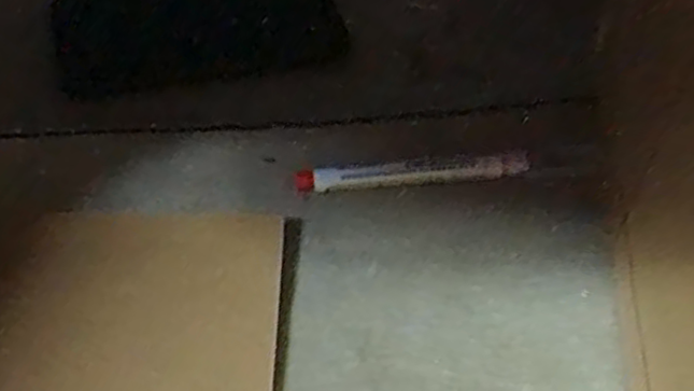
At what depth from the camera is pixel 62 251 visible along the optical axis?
0.315 metres

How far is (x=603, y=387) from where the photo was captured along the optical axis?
0.941 feet

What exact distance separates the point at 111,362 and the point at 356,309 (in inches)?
3.69

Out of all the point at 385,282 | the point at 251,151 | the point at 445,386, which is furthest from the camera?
the point at 251,151

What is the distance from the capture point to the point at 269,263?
0.307 metres

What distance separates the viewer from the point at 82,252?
12.42 inches

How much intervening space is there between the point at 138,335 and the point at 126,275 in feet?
0.095

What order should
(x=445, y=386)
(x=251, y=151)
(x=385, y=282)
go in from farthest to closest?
(x=251, y=151) > (x=385, y=282) > (x=445, y=386)

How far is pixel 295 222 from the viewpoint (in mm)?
340

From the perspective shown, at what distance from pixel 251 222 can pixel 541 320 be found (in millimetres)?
124

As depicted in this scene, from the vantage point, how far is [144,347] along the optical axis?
28.6 cm

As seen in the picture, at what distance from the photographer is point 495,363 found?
292mm

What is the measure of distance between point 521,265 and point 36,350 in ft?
0.636

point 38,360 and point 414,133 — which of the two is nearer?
point 38,360

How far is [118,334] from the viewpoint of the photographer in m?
0.290

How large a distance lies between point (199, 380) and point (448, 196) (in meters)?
0.143

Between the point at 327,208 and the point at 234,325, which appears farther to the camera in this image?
the point at 327,208

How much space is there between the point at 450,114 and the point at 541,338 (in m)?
0.137

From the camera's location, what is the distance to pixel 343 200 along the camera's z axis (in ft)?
1.150

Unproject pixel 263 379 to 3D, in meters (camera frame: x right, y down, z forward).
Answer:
(-0.029, 0.065, 0.276)

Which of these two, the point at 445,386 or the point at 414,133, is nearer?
the point at 445,386

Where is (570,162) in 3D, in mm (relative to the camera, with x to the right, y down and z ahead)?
(102, -15, 358)

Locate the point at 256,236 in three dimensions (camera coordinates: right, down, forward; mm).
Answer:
(-36, 17, 317)
